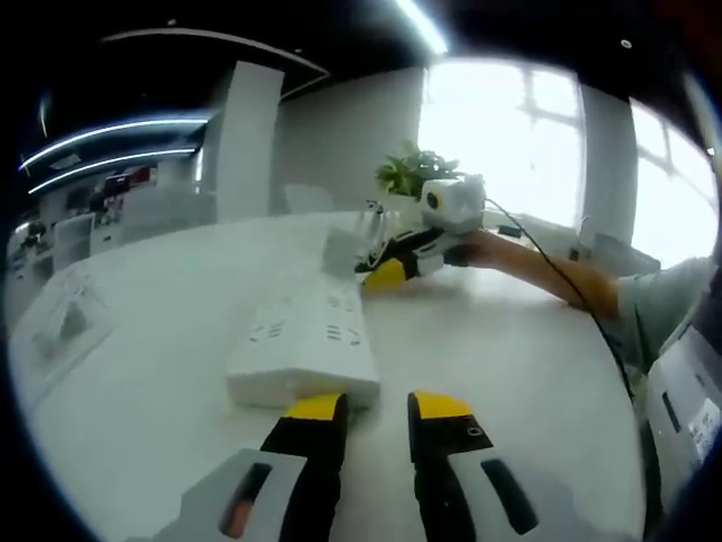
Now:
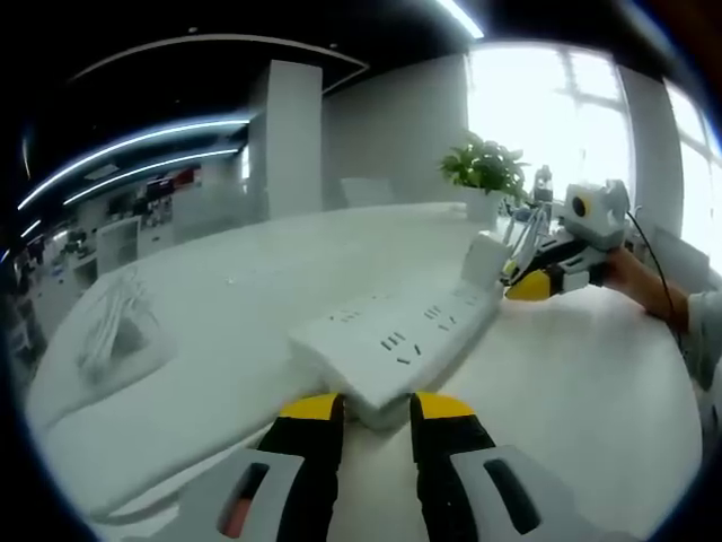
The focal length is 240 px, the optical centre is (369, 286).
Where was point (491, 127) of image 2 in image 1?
[443, 141]
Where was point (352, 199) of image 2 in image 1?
[293, 205]
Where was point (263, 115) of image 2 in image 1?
[221, 116]
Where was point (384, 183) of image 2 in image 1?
[326, 191]
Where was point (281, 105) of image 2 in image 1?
[240, 108]
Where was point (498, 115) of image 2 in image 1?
[448, 128]
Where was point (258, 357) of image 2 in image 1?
[177, 328]
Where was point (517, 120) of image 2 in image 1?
[467, 133]
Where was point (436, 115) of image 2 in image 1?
[387, 126]
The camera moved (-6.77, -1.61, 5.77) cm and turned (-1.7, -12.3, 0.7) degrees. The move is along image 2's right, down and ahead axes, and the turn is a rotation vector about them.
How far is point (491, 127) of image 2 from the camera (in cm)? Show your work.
Same point in image 1: (443, 141)
Lens distortion: too large to triangulate
Depth ~ 165.2 cm
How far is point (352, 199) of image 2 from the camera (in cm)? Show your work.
Same point in image 1: (293, 205)
Lens distortion: small
With the camera's turn undone = (293, 205) rotated by (1.7, 12.3, -0.7) degrees = (345, 201)
Shift in x = 345 - 352 = -7 px, too small to triangulate
Depth ~ 125.7 cm
